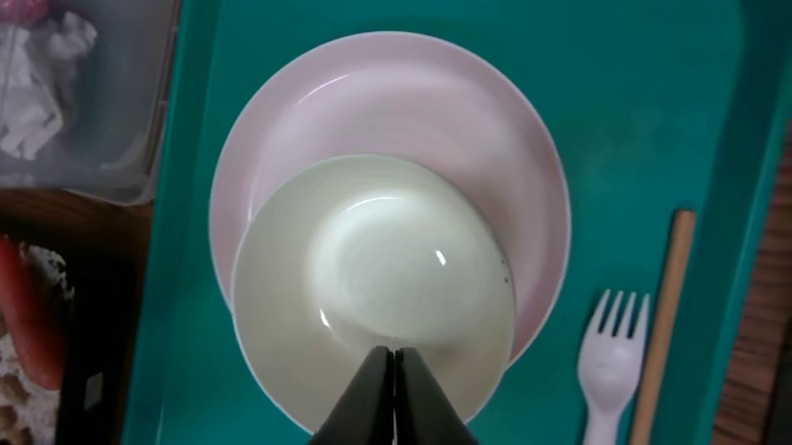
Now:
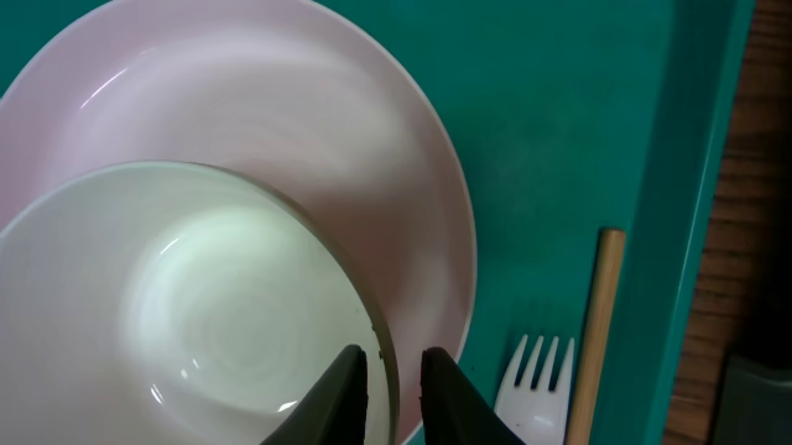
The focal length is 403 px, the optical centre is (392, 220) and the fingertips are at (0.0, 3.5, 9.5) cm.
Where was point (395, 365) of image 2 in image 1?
[515, 293]
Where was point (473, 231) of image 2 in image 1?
[567, 206]
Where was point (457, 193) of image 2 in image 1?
[555, 178]
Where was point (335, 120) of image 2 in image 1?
[462, 127]
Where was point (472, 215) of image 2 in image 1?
[567, 194]
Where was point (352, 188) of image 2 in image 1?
[471, 176]
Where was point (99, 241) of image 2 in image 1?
[306, 205]
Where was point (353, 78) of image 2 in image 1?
[477, 96]
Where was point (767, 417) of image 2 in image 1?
out of view
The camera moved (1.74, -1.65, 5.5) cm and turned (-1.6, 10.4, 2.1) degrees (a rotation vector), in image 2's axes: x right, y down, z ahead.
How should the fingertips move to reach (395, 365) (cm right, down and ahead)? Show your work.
Match in image 1: (515, 293)
Lens distortion: small
Corrected for the turn = (515, 293) rotated by (1.6, -10.4, -2.1) degrees = (440, 276)
Parallax in y = 276 - 365 = -89 px
Pixels from centre = 276 - 220 = 56 px
Depth = (focal length · move down - pixels from centre · move ahead) / parallax = (403 · (-1.65) - 56 · 5.5) / (-89) = (-664.95 - 308) / (-89) = -972.95 / (-89) = 10.9 cm
Right of the camera = (x - centre x) · depth / focal length = (395 - 392) · 10.9 / 403 = 0.1 cm
Down from the camera = (y - centre y) · depth / focal length = (365 - 220) · 10.9 / 403 = 3.9 cm
From the fingertips = (right, down, depth) - fingertips = (0.1, 3.9, 10.9) - (0.0, 3.5, 9.5) = (0.1, 0.4, 1.4) cm
Between the fingers? maybe
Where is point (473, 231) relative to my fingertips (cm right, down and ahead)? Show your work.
Match in image 1: (567, 206)
Lens distortion: small
Corrected for the turn = (567, 206) rotated by (1.6, -10.4, -2.1) degrees = (485, 191)
Parallax in y = 191 - 231 = -40 px
Pixels from centre = 191 - 220 = -29 px
Depth = (focal length · move down - pixels from centre · move ahead) / parallax = (403 · (-1.65) - (-29) · 5.5) / (-40) = (-664.95 - (-159.5)) / (-40) = -505.45 / (-40) = 12.6 cm
Right of the camera = (x - centre x) · depth / focal length = (473 - 392) · 12.6 / 403 = 2.5 cm
Down from the camera = (y - centre y) · depth / focal length = (231 - 220) · 12.6 / 403 = 0.3 cm
From the fingertips = (right, down, depth) - fingertips = (2.5, 0.3, 12.6) - (0.0, 3.5, 9.5) = (2.5, -3.2, 3.1) cm
Between the fingers? no
